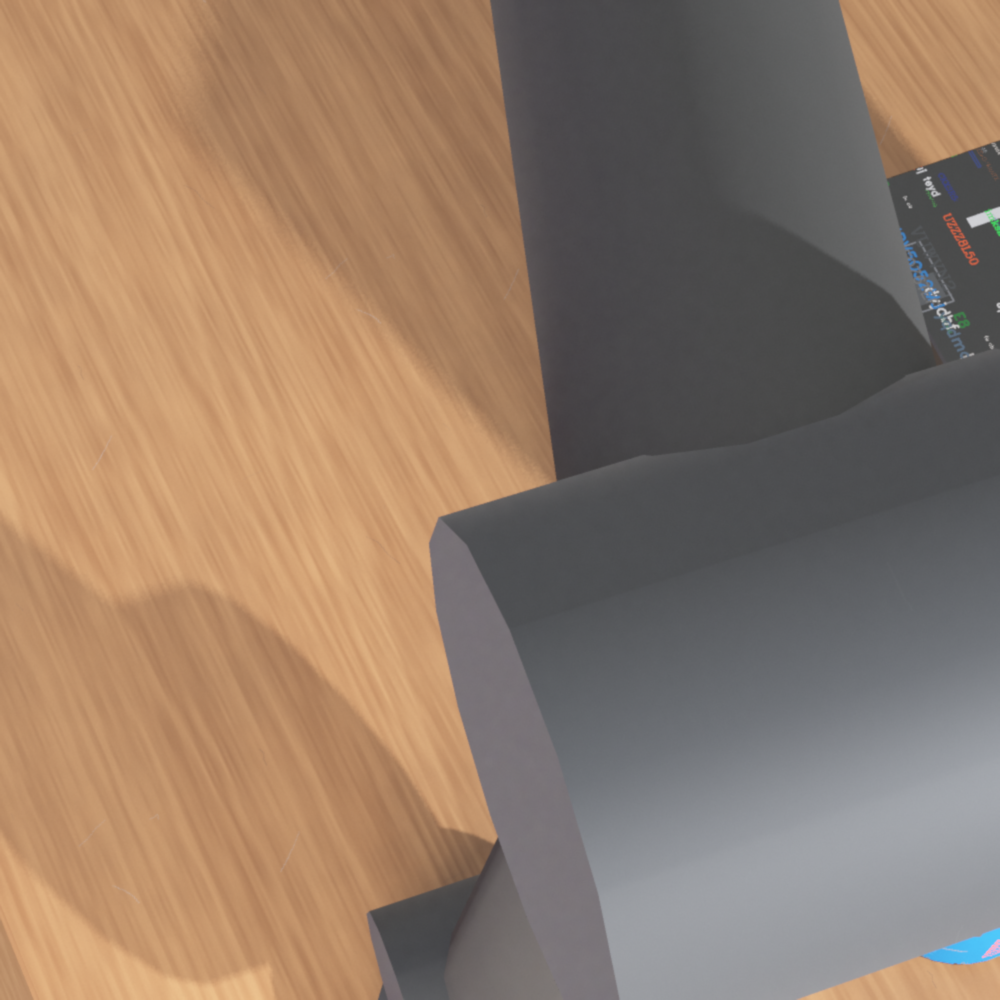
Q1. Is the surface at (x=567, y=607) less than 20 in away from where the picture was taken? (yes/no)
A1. yes

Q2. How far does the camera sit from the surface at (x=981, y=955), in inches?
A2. about 31.6 in

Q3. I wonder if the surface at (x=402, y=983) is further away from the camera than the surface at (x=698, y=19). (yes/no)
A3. yes

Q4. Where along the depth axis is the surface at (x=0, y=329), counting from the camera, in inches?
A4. about 36.3 in

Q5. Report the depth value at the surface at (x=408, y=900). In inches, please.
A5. about 27.7 in

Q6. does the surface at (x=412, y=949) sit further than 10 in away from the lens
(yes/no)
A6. yes

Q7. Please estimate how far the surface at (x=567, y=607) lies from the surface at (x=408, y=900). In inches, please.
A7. about 17.2 in

